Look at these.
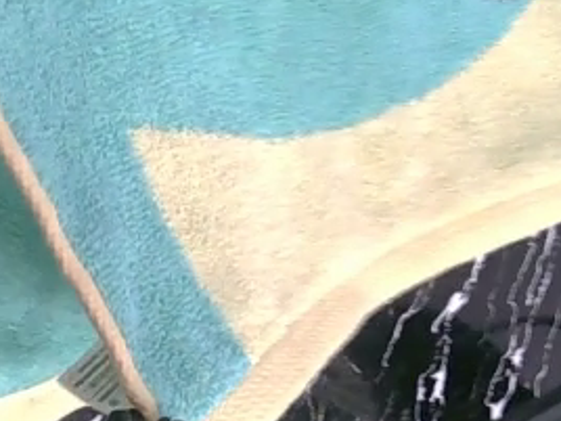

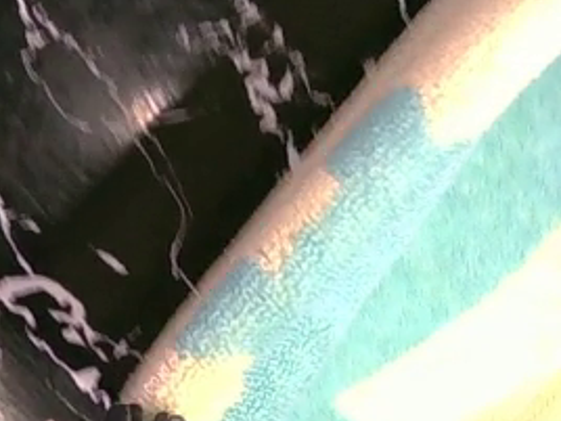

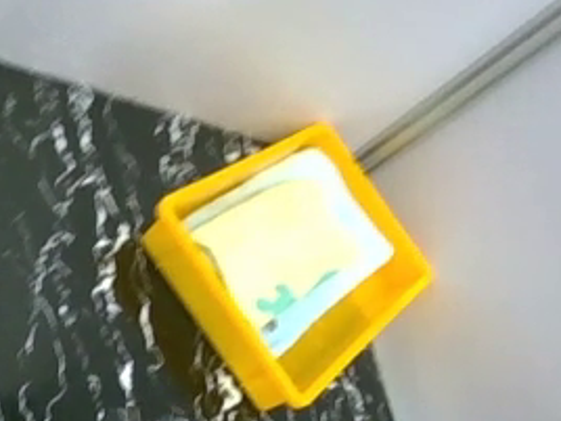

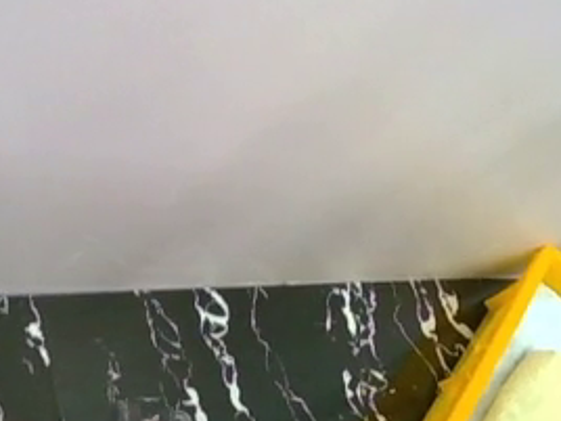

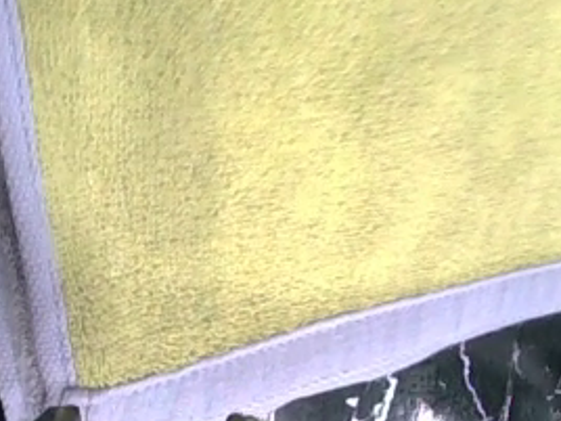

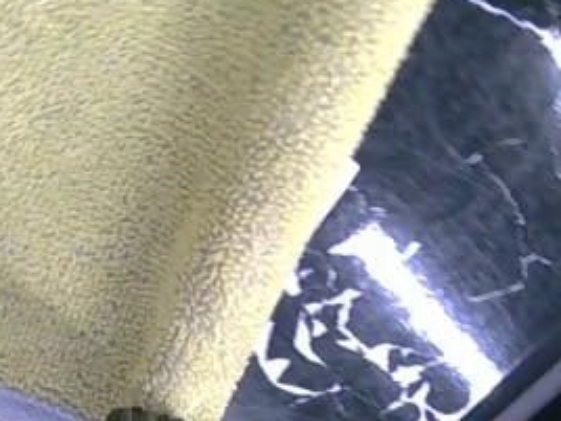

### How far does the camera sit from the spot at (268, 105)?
14.2 centimetres

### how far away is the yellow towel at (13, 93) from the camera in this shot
13.7 centimetres

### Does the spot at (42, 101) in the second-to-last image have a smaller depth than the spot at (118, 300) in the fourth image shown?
yes

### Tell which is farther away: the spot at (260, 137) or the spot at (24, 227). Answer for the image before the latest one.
the spot at (260, 137)

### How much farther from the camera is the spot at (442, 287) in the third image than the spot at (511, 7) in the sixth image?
87.0 centimetres

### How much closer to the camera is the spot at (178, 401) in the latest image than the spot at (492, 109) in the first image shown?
11.6 centimetres

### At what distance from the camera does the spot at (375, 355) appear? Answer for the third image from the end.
62.6 centimetres

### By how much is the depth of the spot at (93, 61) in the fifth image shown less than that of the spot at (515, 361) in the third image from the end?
50.8 centimetres

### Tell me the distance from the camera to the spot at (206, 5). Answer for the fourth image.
30.4 centimetres

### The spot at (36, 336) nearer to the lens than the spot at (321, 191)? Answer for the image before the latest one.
yes

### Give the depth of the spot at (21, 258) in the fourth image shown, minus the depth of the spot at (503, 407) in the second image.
12.8 centimetres

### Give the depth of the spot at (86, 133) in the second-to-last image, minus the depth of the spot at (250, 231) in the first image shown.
-3.2 centimetres

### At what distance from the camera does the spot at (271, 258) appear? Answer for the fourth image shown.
55.2 centimetres

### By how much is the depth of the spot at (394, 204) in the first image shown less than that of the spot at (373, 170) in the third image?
94.8 centimetres

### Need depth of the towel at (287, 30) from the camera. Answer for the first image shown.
20.6 centimetres

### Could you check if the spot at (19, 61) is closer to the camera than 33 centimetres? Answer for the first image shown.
yes

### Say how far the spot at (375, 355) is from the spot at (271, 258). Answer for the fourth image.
13.3 centimetres

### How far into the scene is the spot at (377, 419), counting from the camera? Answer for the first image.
33.7 centimetres

